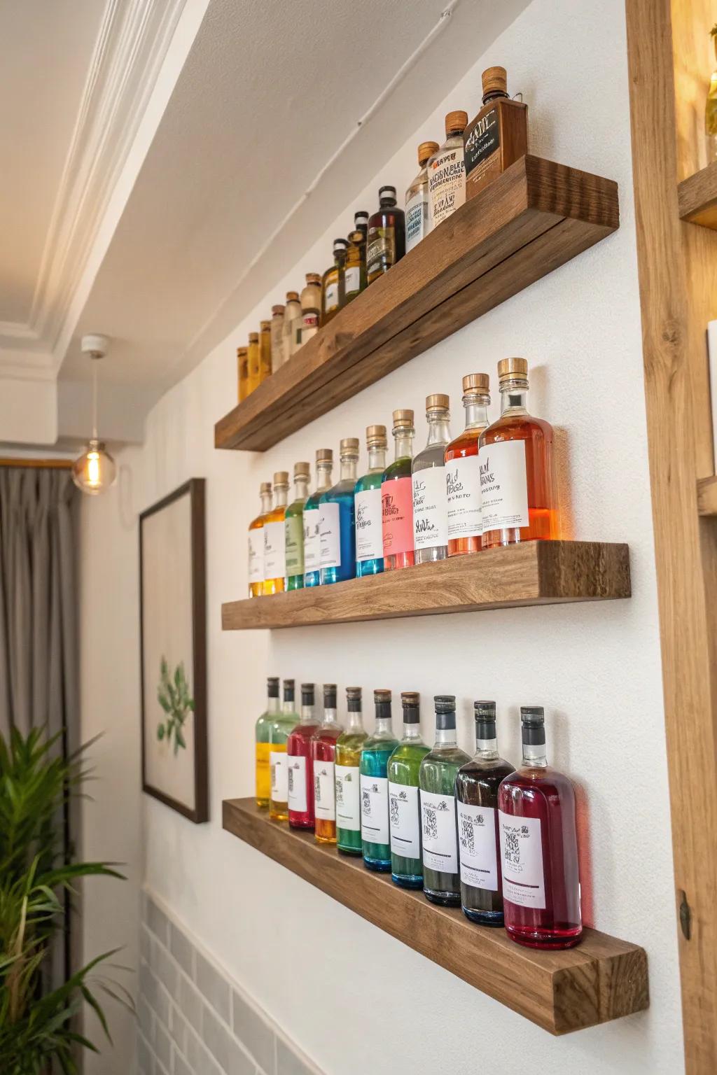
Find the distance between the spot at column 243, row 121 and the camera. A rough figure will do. It's roughly 1.80 metres from the lens.
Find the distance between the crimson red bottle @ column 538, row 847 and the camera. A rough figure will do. It's roughly 1.37 metres from the lens.
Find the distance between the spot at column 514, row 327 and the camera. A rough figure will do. It's roughly 1.57 metres from the lens.
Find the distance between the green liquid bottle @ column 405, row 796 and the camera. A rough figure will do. It's roughly 1.60 metres from the lens.
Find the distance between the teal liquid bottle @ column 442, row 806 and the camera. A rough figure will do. It's roughly 1.52 metres from the lens.
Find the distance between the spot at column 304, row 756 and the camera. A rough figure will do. It's roughly 1.89 metres from the lens.
